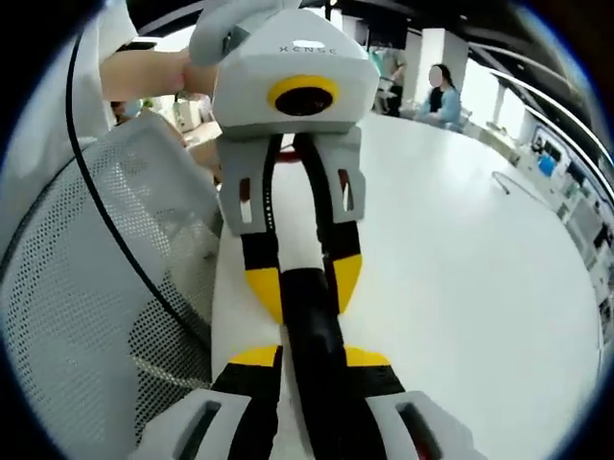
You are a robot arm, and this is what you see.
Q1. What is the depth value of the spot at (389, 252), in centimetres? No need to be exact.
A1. The spot at (389, 252) appears at a camera distance of 19 cm.

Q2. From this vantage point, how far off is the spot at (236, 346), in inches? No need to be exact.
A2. From the lens, the spot at (236, 346) is about 5 in away.

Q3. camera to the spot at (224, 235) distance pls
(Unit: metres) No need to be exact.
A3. The camera is separated from the spot at (224, 235) by 0.20 m.

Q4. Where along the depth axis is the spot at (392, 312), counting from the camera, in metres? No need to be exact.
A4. In this image, the depth of the spot at (392, 312) is roughly 0.15 m.

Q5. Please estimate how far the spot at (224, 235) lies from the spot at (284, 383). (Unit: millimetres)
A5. The direct distance between the spot at (224, 235) and the spot at (284, 383) works out to 156 mm.

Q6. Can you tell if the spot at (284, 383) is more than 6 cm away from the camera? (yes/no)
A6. Yes.

